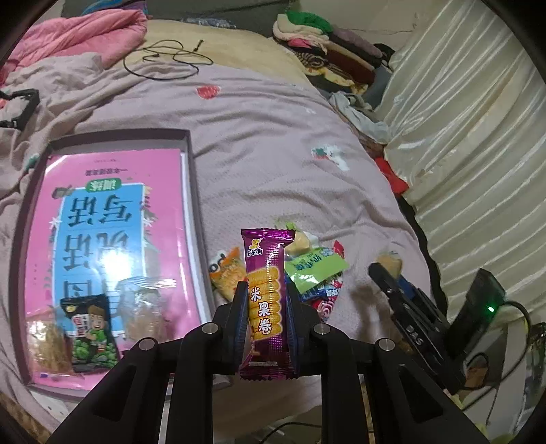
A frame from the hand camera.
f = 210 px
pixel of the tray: (191, 178)
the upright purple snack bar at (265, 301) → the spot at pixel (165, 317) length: 0.123 metres.
